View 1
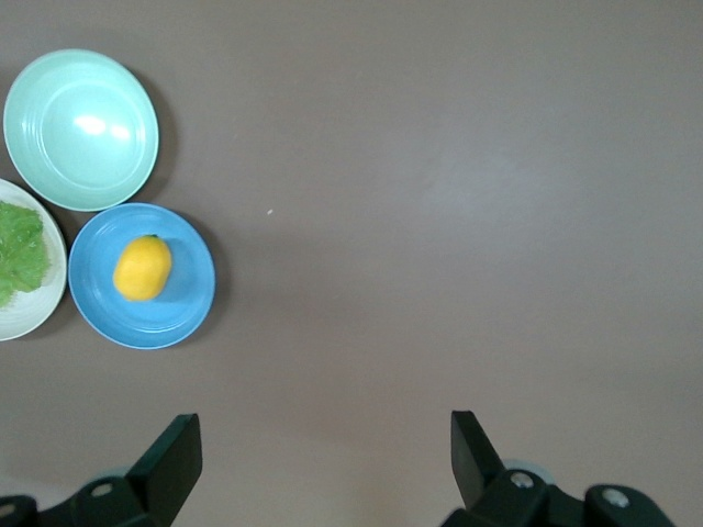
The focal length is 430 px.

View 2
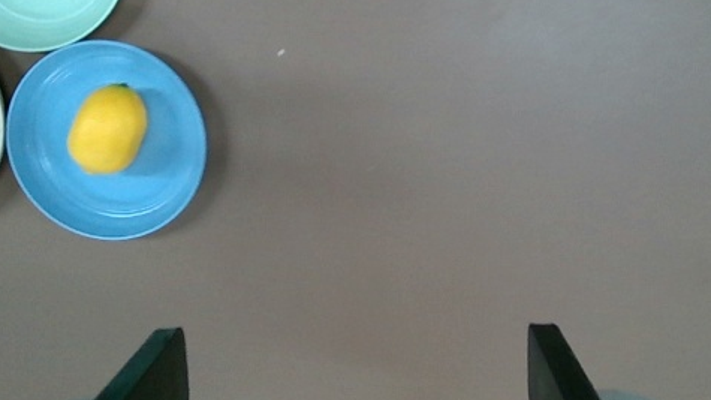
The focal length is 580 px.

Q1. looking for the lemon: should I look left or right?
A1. left

